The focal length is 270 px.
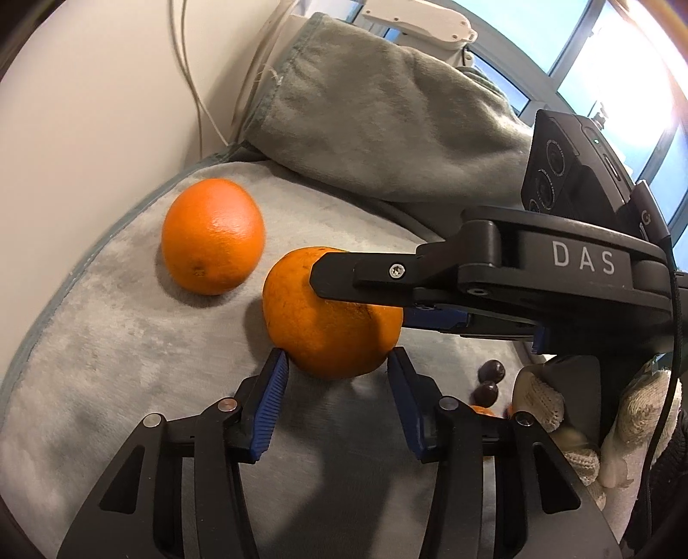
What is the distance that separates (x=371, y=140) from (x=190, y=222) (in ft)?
0.68

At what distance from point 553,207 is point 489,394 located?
5.98 inches

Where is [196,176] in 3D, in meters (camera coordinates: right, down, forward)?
(-0.132, -0.101, 0.205)

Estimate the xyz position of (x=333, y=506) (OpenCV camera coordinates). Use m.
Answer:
(-0.002, 0.107, 0.095)

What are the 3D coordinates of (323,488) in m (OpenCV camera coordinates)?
(-0.007, 0.098, 0.100)

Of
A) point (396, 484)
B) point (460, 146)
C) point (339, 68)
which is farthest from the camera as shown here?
point (460, 146)

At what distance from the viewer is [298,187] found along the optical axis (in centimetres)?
26.6

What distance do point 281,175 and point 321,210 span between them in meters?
0.06

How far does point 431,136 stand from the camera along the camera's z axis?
23.6cm

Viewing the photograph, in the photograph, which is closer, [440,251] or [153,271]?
[440,251]

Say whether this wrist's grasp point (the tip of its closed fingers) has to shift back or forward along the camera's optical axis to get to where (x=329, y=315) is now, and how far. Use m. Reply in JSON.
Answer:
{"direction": "back", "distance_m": 0.025}

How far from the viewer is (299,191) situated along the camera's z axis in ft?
0.85

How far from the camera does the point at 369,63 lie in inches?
7.82

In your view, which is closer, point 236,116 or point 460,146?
point 460,146

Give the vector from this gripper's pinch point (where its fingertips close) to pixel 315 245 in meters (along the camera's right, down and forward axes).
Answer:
(-0.019, -0.068, 0.088)

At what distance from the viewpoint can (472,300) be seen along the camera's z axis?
66mm

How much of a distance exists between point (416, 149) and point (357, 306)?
8.55 inches

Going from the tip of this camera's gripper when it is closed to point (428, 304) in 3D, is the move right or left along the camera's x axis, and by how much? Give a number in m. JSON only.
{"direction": "right", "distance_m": 0.028}

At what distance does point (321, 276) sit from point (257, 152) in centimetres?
21.6

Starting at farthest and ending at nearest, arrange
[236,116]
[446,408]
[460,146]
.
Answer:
[236,116] > [460,146] > [446,408]

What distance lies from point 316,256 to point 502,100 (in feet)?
0.94

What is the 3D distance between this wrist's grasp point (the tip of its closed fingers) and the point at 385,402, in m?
0.05

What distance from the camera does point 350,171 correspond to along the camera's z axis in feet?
0.86

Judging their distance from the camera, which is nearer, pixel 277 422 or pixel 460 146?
pixel 277 422

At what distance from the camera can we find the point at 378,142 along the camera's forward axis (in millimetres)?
244

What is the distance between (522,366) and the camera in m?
0.25

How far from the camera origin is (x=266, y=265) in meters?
0.18
